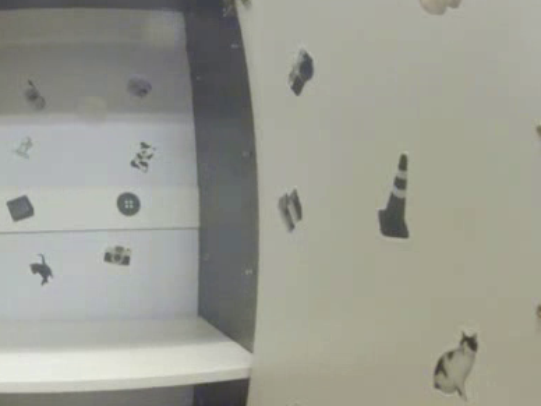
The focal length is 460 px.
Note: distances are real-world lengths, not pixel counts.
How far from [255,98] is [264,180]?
0.354 feet

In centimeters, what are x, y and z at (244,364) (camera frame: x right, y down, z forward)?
(-2.0, 21.8, 51.5)

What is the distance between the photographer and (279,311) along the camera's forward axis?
469 millimetres

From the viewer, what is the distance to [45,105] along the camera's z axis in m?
0.671

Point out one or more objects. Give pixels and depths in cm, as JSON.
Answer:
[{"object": "cabinet door", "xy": [412, 200], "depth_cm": 30.6}]

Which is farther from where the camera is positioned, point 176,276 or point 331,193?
point 176,276

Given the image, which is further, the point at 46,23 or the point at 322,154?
the point at 46,23

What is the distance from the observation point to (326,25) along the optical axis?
1.220 feet

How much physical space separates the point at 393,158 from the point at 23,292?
0.620 meters

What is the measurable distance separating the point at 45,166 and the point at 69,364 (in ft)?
1.262

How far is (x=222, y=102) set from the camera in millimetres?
645

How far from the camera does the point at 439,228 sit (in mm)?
282

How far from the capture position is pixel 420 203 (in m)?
0.299

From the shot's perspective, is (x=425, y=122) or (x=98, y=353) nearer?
(x=425, y=122)

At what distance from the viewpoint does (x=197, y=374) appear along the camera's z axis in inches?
18.91

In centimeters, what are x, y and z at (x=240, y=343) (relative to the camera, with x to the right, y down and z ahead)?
(-3.2, 21.5, 58.9)

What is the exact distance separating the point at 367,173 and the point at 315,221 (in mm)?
88

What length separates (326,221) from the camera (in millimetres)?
398
